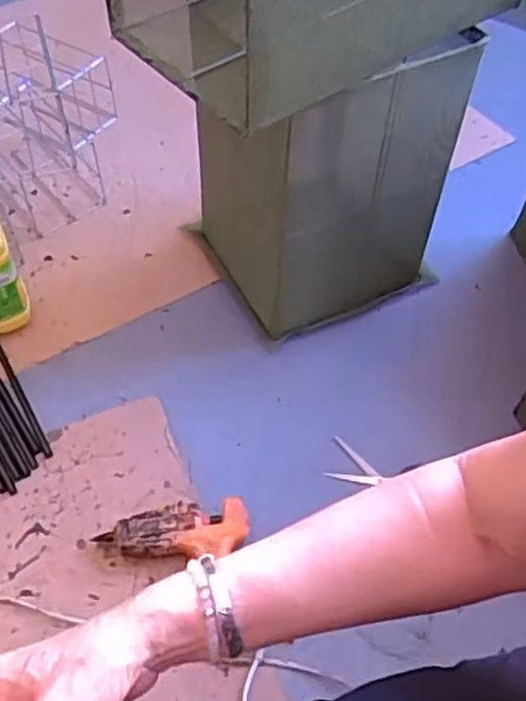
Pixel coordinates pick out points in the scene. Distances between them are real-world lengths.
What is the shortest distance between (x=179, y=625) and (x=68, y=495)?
20.87 inches

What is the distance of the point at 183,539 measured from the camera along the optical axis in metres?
0.820

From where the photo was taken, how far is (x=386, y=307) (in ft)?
3.509

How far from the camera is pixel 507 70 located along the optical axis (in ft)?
4.266

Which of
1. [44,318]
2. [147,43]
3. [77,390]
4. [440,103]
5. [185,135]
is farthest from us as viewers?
[185,135]

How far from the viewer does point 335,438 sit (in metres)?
0.941

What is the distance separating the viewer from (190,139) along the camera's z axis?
1.317m

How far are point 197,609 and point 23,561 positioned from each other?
517 millimetres

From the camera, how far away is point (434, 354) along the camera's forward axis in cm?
104.3

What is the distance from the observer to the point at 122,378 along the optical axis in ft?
3.229

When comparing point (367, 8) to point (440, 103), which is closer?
point (367, 8)

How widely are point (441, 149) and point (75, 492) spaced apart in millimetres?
694

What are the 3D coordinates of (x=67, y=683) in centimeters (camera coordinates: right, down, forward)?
(-10.2, 17.1, 36.4)

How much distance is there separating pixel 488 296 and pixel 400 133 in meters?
0.335

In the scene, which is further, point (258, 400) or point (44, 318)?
point (44, 318)

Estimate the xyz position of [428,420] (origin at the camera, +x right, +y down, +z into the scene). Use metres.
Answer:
(0.224, 0.093, 0.969)

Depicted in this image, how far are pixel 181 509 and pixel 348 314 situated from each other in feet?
1.307

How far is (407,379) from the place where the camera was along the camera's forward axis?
1.013 metres

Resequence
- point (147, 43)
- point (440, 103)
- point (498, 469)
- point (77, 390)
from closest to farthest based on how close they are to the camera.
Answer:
point (498, 469) < point (147, 43) < point (440, 103) < point (77, 390)

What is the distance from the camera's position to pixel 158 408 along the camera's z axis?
0.959 m

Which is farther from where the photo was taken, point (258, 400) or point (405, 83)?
point (258, 400)

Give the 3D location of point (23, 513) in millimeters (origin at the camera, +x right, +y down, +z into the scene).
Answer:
(-304, 203, 867)

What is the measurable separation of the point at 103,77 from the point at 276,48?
2.464 feet
